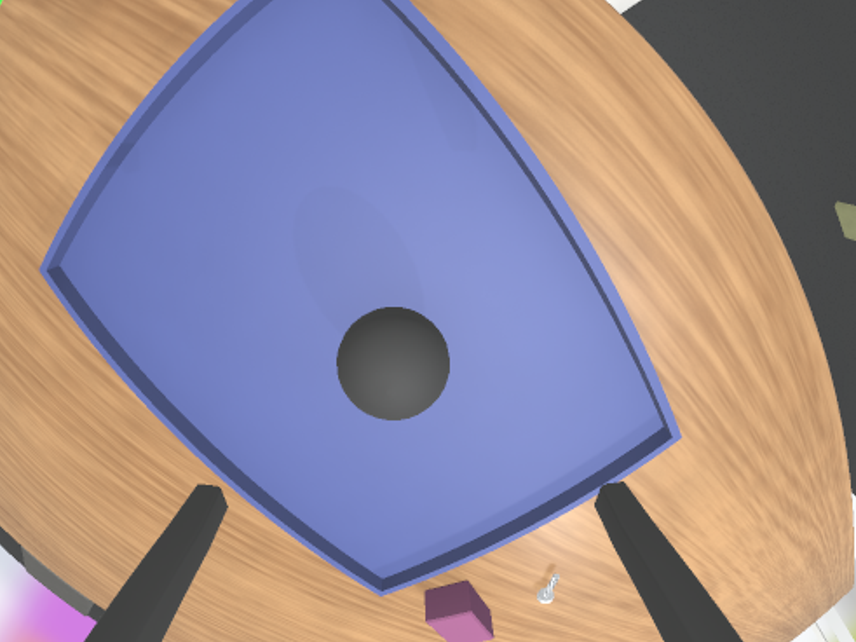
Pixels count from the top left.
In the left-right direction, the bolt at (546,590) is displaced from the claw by nine centimetres right.
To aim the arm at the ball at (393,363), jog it one centimetre left and three centimetres up.
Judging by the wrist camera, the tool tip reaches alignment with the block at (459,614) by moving down.
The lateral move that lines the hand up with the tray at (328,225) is three centimetres left.
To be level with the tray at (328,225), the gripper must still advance seven centimetres.
